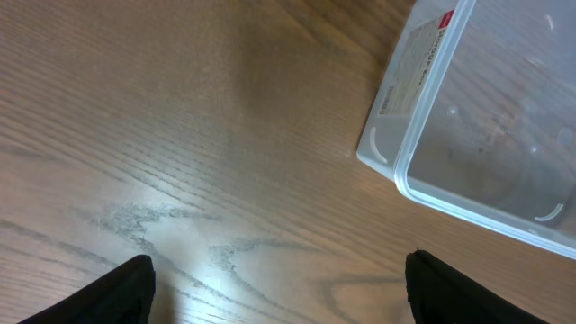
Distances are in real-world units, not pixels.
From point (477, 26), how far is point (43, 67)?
39.0cm

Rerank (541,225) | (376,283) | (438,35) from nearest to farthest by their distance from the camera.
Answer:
(438,35), (376,283), (541,225)

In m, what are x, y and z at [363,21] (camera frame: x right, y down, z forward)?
(0.067, -0.130, 0.268)

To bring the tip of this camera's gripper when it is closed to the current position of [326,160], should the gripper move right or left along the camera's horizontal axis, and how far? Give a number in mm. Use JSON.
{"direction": "right", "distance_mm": 35}

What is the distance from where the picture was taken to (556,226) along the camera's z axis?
1.175ft

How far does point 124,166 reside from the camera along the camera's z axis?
249mm

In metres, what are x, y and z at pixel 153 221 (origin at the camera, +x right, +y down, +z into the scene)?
(-0.123, 0.053, 0.261)

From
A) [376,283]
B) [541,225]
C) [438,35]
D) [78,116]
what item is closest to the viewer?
[438,35]

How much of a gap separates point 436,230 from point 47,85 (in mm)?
392

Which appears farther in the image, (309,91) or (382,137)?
(309,91)

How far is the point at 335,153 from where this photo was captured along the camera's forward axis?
0.28 metres

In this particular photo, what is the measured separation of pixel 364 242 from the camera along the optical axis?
12.15 inches

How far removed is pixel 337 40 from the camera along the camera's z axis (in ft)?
0.87

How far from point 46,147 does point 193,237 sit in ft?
0.46

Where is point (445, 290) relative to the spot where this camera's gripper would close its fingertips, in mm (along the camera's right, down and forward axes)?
(39, -2, -23)

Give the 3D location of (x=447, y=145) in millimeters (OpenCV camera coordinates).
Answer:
(166, -18, 308)

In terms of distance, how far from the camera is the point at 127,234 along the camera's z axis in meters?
0.26

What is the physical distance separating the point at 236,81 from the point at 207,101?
30 millimetres

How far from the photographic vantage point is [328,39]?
0.27 metres

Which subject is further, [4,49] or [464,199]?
[464,199]

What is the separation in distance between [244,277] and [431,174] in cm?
22.1

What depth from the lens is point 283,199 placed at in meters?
0.28

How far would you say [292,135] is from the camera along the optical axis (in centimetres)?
27.3

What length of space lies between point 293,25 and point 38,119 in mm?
223

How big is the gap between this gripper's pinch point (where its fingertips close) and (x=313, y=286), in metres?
0.23

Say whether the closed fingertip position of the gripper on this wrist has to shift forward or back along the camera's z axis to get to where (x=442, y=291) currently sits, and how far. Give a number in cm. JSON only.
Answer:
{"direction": "back", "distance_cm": 2.2}
